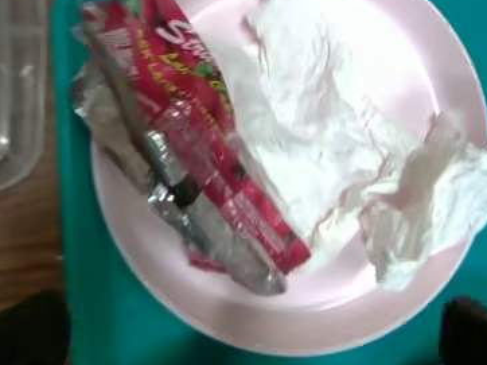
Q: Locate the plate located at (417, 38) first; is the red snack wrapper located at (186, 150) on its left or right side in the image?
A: left
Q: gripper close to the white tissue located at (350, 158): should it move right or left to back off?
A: left
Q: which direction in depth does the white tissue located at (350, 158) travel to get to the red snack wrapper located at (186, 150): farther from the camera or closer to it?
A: closer
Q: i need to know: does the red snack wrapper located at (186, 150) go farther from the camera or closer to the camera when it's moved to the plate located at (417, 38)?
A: farther
